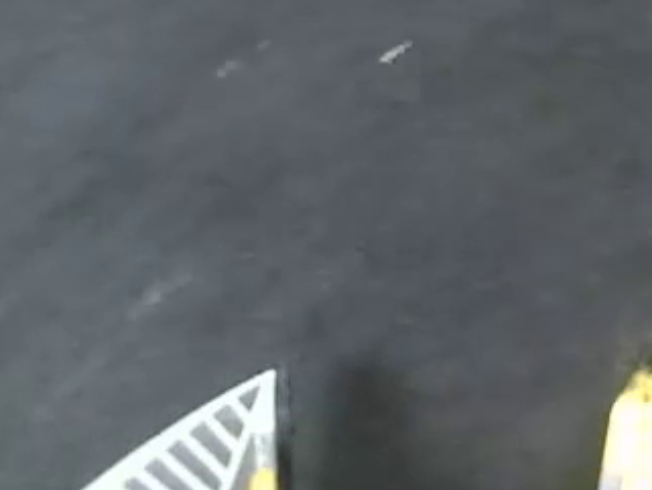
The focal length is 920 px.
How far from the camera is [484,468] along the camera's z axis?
0.131 metres

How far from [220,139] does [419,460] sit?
54mm

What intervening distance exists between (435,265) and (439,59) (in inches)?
1.14

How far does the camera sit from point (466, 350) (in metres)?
0.131

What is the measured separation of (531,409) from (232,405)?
0.044 m

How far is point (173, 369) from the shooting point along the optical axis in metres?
0.133

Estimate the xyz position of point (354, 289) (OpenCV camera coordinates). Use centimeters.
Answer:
(0.4, 0.6, 13.2)

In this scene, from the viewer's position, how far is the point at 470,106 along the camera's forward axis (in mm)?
131

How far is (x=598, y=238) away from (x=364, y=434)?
43 mm

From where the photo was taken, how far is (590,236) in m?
0.130

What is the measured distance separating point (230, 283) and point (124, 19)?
41mm

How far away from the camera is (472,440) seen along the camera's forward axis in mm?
131

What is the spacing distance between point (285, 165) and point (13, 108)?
4.0 cm

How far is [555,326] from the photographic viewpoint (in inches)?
5.12

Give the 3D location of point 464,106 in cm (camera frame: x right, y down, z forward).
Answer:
(2.0, -2.0, 13.1)

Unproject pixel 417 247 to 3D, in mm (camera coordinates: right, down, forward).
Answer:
(13, 0, 131)

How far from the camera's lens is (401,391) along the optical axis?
0.131 metres

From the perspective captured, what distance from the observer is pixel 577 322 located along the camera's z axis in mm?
130
